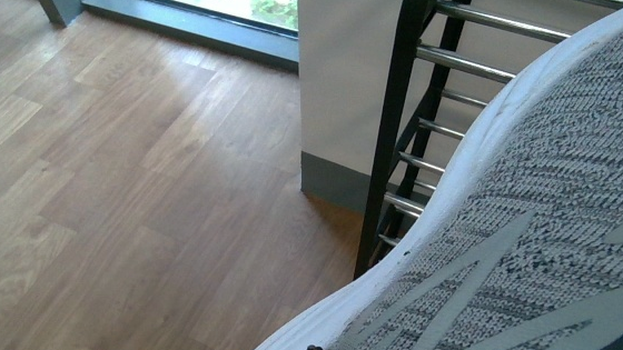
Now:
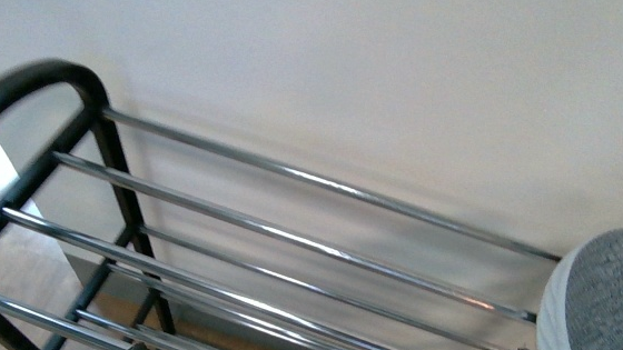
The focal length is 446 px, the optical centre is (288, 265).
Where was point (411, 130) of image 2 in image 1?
out of view
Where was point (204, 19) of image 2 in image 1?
out of view
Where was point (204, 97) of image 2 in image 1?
out of view
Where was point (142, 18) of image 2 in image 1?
out of view
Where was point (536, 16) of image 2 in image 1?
out of view
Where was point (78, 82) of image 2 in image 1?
out of view
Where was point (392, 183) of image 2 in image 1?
out of view
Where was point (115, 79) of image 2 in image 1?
out of view
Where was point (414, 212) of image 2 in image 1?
out of view
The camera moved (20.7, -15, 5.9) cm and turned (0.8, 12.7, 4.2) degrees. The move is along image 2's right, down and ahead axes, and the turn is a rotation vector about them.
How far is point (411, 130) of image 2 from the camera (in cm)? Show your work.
Same point in image 1: out of view, so can't triangulate
Depth by eye ≈ 30.4 cm
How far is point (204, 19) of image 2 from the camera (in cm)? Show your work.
Same point in image 1: out of view, so can't triangulate
Depth by eye ≈ 28.2 cm
